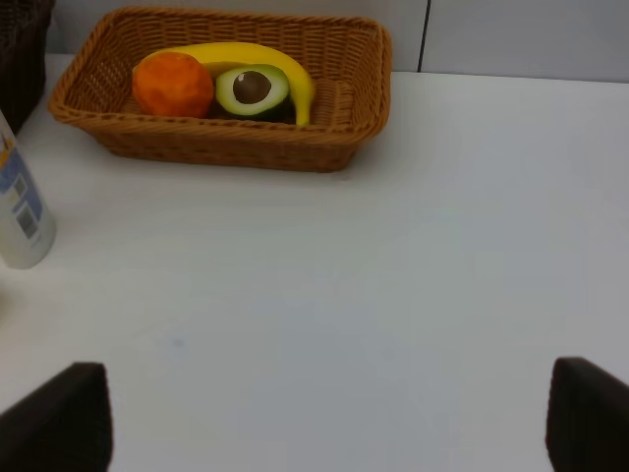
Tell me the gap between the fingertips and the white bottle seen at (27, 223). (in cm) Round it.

roughly 41cm

